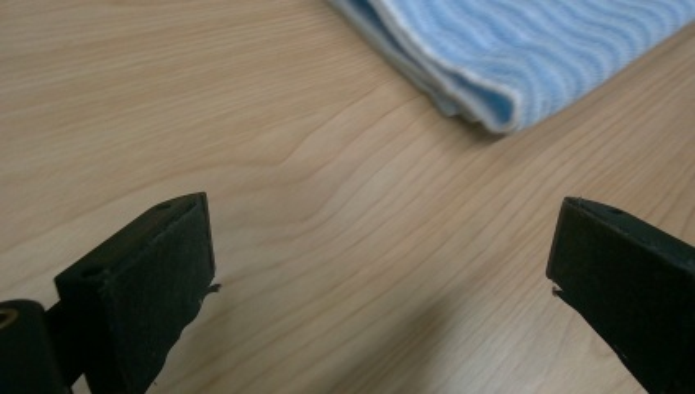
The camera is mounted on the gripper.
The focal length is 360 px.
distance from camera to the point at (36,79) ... 13 cm
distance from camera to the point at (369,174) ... 14 cm
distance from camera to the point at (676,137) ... 18 cm
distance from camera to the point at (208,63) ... 15 cm
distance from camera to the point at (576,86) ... 16 cm
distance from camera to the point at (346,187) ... 13 cm
